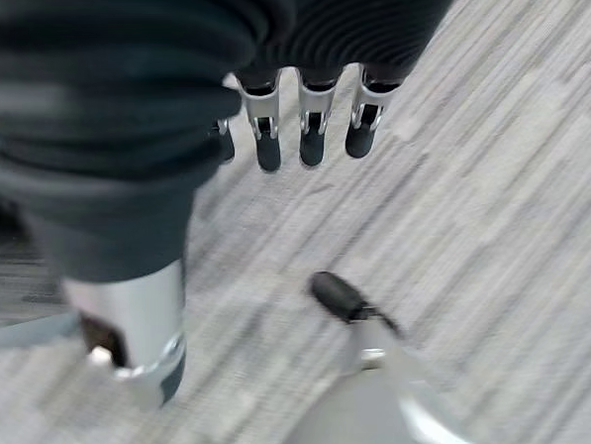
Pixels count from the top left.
<question>For the surface at 223,108 and the surface at 278,321, whose distance to the camera is larger?
[A] the surface at 223,108
[B] the surface at 278,321</question>
<answer>B</answer>
<question>If you measured straight from the surface at 549,356 to the surface at 123,169 with a ruler, what would you get?
[A] 0.384 metres
[B] 0.745 metres</question>
<answer>B</answer>
<question>Does the camera see the surface at 227,64 from a shorter distance than the surface at 549,356?
[A] No
[B] Yes</question>
<answer>B</answer>
<question>The surface at 367,100 or the surface at 243,49, which one's closer?
[A] the surface at 367,100
[B] the surface at 243,49</question>
<answer>B</answer>
<question>Would you say the surface at 123,169 sits under 0.04 metres away from the camera?
[A] No
[B] Yes</question>
<answer>A</answer>
